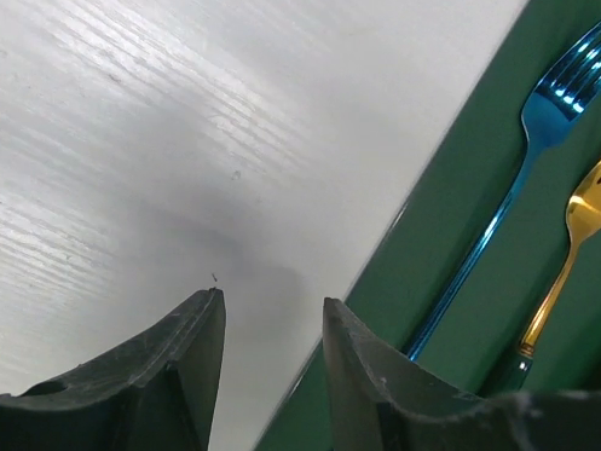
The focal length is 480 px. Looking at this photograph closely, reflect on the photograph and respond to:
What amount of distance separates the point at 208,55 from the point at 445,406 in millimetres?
128

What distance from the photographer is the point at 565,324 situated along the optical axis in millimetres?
211

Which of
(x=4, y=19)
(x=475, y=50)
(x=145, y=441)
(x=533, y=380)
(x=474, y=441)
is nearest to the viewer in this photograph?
(x=474, y=441)

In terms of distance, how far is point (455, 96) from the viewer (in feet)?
0.579

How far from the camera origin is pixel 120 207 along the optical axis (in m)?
0.153

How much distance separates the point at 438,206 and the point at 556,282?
0.216 ft

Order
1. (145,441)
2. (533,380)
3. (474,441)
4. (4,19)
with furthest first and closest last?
(533,380) > (4,19) > (145,441) > (474,441)

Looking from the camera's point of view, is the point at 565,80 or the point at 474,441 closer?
the point at 474,441

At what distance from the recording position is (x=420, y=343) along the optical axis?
0.620ft

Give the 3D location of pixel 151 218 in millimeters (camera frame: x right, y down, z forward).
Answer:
(-50, -2, 157)

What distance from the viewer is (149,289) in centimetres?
16.1

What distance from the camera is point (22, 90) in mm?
140

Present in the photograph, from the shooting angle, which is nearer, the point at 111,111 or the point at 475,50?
the point at 111,111

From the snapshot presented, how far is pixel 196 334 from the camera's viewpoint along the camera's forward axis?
104 mm

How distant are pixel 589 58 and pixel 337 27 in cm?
9.5

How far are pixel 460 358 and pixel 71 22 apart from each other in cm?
18.8

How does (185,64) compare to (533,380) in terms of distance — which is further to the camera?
(533,380)

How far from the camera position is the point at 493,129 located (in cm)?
18.3

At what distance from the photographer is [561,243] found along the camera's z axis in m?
0.201

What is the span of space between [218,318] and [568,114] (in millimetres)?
153

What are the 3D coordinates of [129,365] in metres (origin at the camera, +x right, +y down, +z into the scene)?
(-0.031, 0.026, 0.085)

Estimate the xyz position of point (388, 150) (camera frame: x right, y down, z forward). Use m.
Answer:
(0.032, -0.027, 0.174)
